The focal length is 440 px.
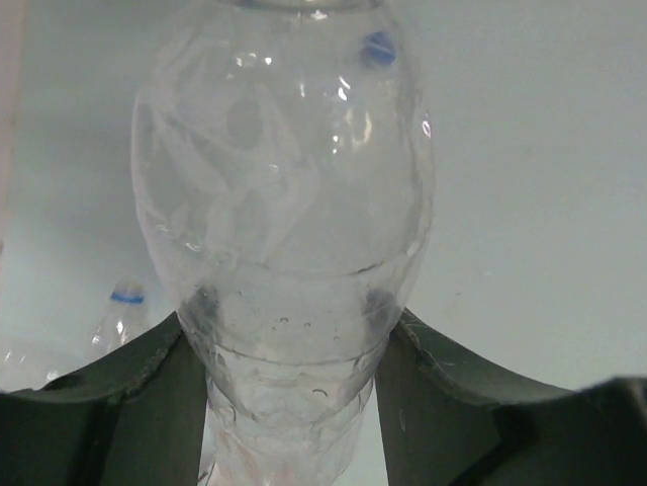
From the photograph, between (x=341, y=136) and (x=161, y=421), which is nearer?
(x=161, y=421)

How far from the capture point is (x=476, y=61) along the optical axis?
310mm

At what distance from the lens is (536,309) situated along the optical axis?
0.981 ft

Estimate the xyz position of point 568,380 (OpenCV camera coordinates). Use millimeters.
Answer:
(162, 91, 292)

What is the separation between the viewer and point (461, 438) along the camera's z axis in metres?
0.07

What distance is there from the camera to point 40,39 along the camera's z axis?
52.3 centimetres

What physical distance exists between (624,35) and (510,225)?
0.13 m

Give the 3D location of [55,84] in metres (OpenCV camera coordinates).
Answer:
(-0.328, -0.193, 0.512)

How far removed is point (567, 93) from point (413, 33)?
0.12 m

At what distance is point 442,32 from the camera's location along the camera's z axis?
1.045 ft

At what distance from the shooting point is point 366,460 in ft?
1.16

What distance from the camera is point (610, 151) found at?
0.915 ft

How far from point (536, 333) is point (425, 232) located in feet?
0.34

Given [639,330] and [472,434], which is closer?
[472,434]

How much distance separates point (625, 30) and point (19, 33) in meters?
0.66

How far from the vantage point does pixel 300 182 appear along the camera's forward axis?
373 mm

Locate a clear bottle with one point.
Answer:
(282, 223)

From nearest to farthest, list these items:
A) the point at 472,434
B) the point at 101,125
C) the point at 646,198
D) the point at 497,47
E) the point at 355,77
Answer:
the point at 472,434, the point at 646,198, the point at 497,47, the point at 355,77, the point at 101,125
